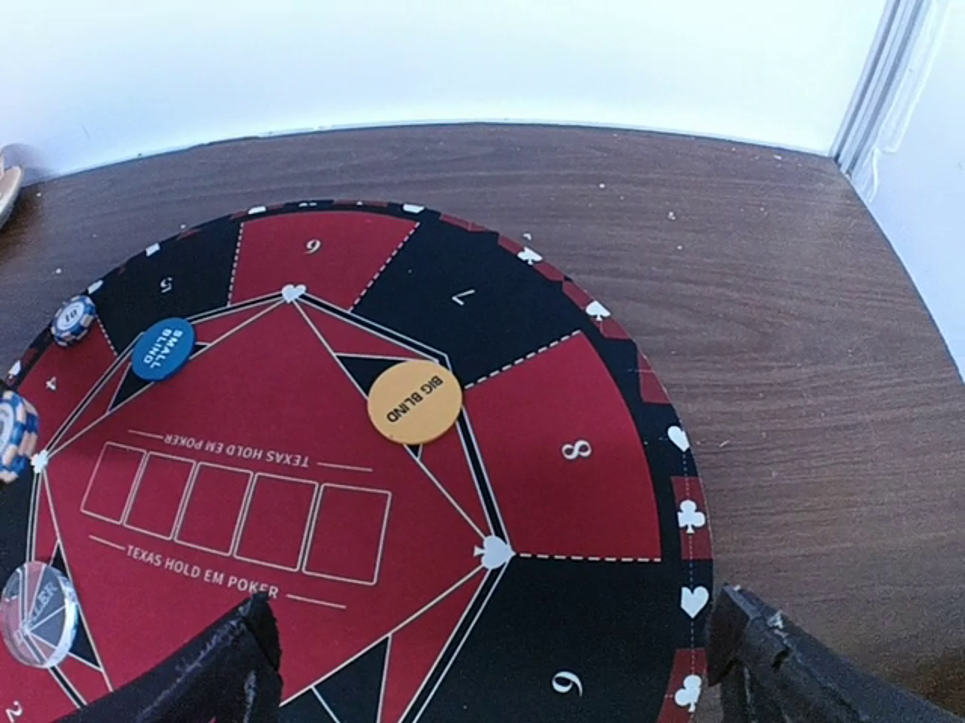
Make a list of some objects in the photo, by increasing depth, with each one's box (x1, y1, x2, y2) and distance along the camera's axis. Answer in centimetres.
1. round red poker mat: [0, 200, 712, 723]; 24.7 cm
2. yellow big blind button: [368, 360, 463, 444]; 25.8 cm
3. blue white poker chip: [133, 318, 196, 381]; 27.9 cm
4. blue white poker chip: [51, 295, 96, 346]; 29.1 cm

